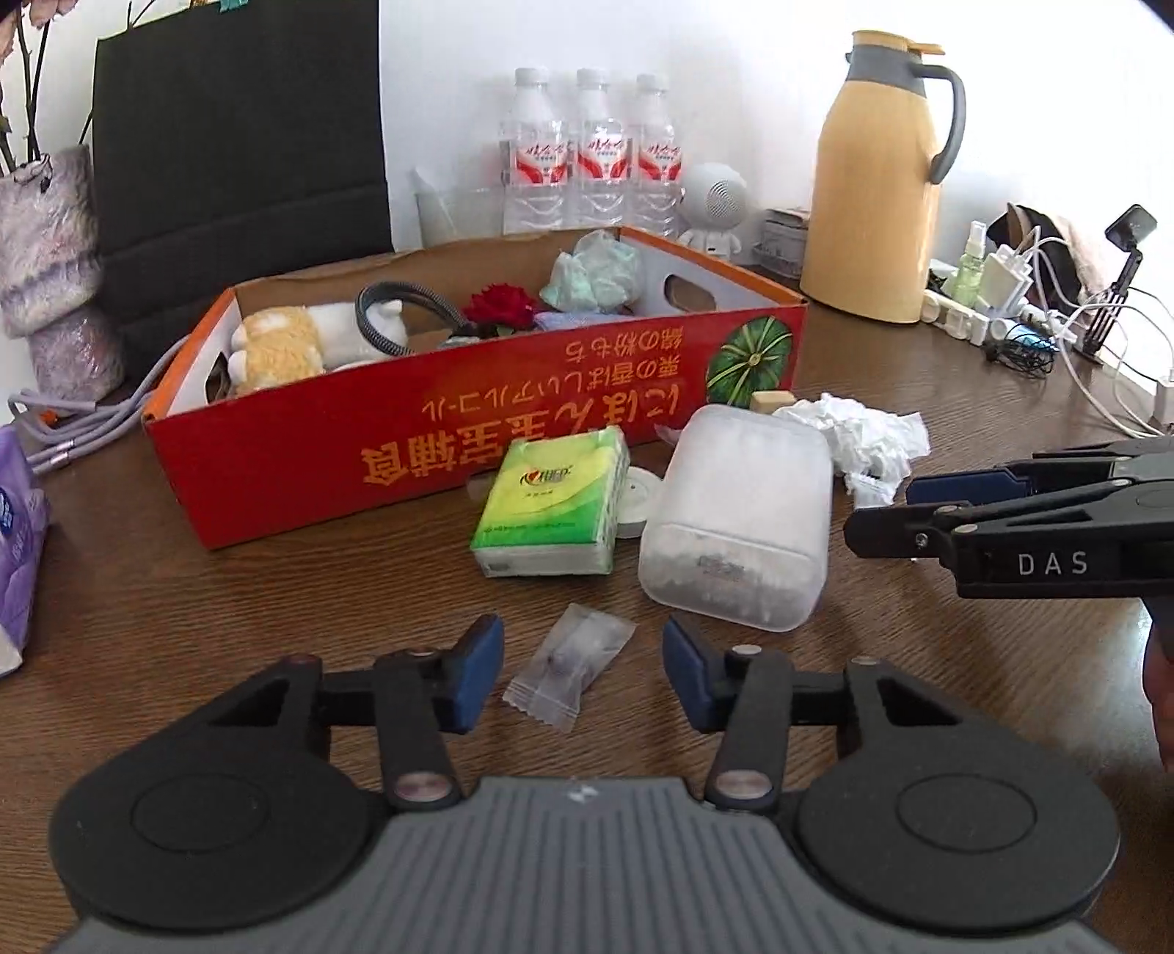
Which way would you flick the white tissue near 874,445, right or left from the camera's view, to shrink its gap to the green tissue pack?
a: right b: left

b: left

If a line-scan sensor read this frame column by column starting from the right edge, which would it capture first, the plush toy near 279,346 or the white tissue?
a: the plush toy b: the white tissue

b: the white tissue

With pixel columns counted from the left edge, is the plush toy's column minus the centre column positive or negative?
a: positive b: negative

b: negative

Suppose a robot drags the red cardboard box near 344,442 a little to the left. Relative to the image, is that toward the centre or away from the centre?
a: toward the centre b: away from the centre

b: away from the centre

If the red cardboard box near 344,442 were pushed a little toward the right edge of the frame, would it get farther from the centre?
a: yes b: no

b: no

Starting a slow upward pan at the bottom of the picture, which would a viewer see before the other: the plush toy or the green tissue pack?
a: the green tissue pack b: the plush toy

a: the green tissue pack

